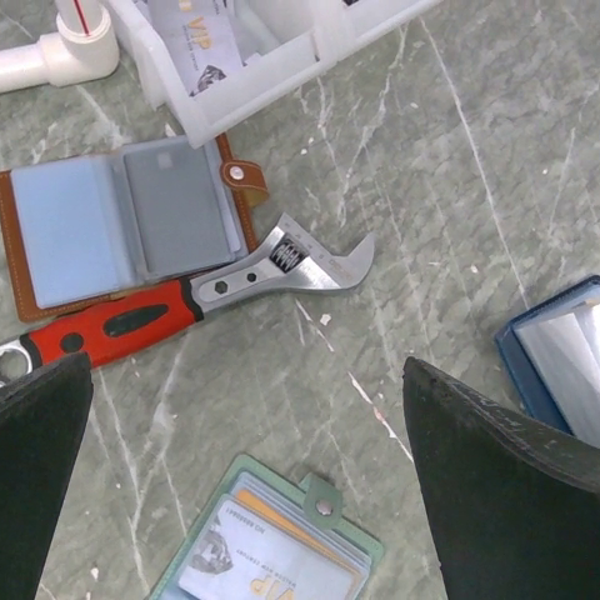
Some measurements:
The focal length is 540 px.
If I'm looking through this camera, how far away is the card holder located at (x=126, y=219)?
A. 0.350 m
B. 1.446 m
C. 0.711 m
A
